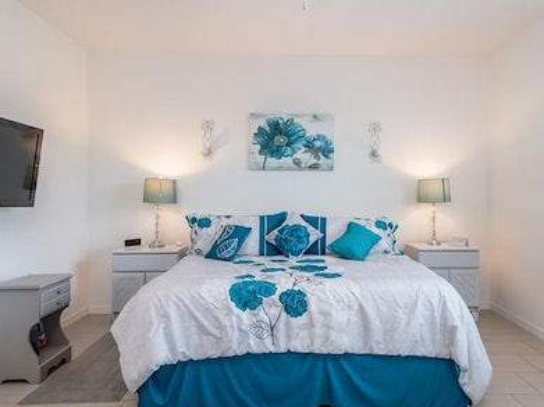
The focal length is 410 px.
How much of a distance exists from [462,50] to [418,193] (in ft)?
5.18

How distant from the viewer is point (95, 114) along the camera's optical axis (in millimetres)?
4337

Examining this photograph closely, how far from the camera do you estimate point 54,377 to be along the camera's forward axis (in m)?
2.93

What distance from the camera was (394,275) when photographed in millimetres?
2580

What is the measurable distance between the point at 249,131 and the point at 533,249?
2.93 meters

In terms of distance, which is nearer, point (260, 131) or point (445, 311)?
point (445, 311)

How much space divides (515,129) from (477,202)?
34.8 inches

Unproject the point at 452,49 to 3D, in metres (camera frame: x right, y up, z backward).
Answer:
(1.88, 1.61, -4.05)

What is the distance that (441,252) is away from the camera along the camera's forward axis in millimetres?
3864

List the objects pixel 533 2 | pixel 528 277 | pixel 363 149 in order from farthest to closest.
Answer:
1. pixel 363 149
2. pixel 528 277
3. pixel 533 2

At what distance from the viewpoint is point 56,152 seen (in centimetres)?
380

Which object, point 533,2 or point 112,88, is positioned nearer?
point 533,2

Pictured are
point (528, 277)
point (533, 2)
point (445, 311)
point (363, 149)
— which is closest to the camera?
point (445, 311)

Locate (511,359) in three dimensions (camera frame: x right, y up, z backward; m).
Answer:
(1.80, -1.16, -3.04)

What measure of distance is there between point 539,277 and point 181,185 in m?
3.49

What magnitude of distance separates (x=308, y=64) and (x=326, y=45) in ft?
1.19

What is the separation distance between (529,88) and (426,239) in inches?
69.7

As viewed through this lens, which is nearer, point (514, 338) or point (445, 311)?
point (445, 311)

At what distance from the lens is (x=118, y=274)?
3851mm

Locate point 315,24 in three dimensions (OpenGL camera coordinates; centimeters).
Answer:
(39, 159, -349)

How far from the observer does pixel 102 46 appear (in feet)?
13.8

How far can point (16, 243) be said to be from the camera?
128 inches

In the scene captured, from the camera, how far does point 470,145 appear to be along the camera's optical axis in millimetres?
4294
